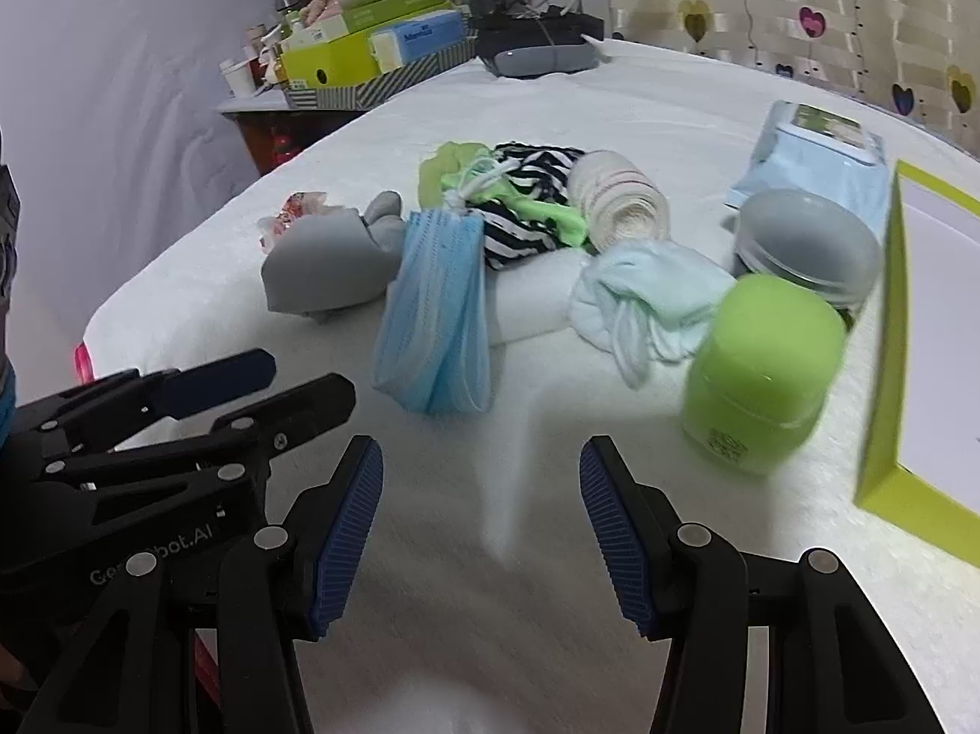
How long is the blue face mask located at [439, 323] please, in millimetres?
About 86 mm.
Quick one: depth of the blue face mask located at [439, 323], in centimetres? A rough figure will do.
About 17 cm.
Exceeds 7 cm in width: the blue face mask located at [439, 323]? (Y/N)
N.
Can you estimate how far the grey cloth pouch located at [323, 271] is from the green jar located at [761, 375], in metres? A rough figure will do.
About 0.20 m.
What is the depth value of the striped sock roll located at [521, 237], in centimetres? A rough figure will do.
About 20 cm.
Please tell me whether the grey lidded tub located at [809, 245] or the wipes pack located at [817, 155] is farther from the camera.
The wipes pack.
